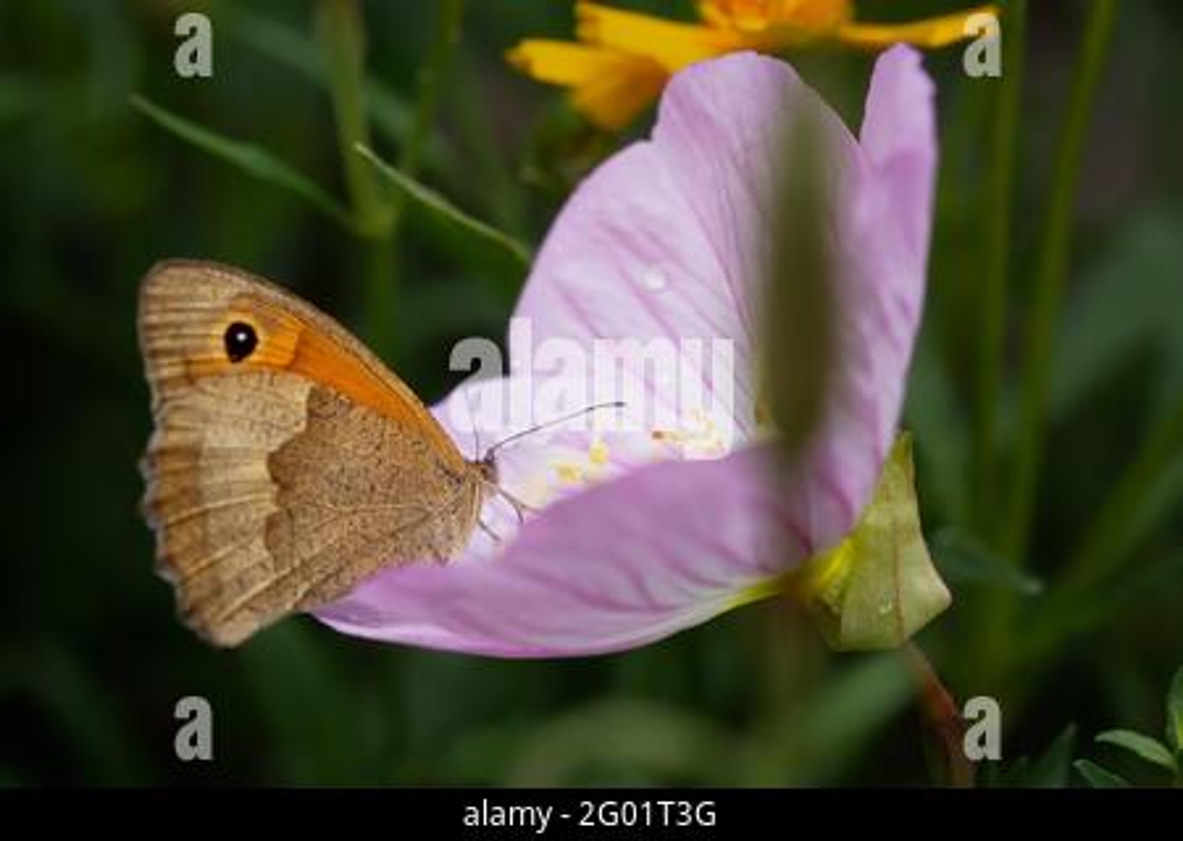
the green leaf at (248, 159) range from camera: 0.25m
